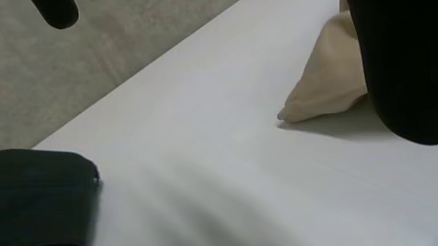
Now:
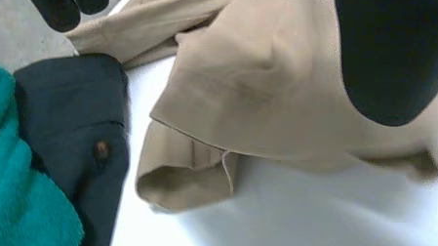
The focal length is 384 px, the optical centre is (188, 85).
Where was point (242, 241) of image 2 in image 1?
out of view
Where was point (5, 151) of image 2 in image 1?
out of view
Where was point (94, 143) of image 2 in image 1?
out of view
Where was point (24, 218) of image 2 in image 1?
out of view
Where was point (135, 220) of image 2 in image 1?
out of view
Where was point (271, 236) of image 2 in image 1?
out of view
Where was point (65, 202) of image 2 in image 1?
out of view
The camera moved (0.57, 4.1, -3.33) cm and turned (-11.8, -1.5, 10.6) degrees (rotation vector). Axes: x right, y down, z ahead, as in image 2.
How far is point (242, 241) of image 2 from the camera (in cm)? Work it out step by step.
Same point in image 1: out of view, so can't triangulate
Depth ≈ 21.6 cm
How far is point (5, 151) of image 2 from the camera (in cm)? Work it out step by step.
Same point in image 1: out of view, so can't triangulate
Depth ≈ 29.7 cm
